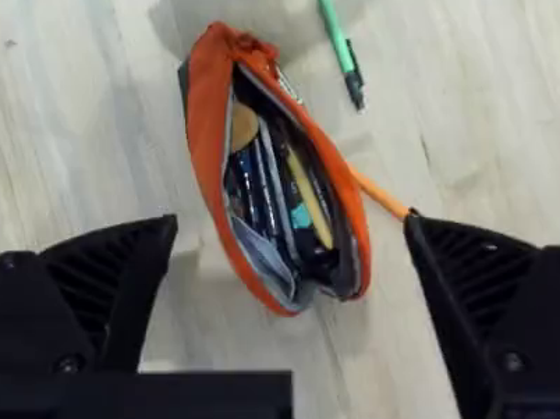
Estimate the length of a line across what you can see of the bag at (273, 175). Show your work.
Real size ≈ 21.7 cm
Edges: (215, 22), (318, 290)
Size in pixels = √((318 − 215)² + (290 − 22)²) = 287 px
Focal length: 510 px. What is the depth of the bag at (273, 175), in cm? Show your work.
Depth = focal length × real size / size in pixels = 510 × 21.7 / 287 = 38.6 cm
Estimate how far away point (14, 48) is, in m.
0.404
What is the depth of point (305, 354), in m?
0.423
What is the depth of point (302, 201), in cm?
40.5
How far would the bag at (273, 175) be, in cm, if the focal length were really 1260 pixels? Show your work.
Depth = focal length × real size / size in pixels = 1260 × 21.7 / 287 = 95.3 cm
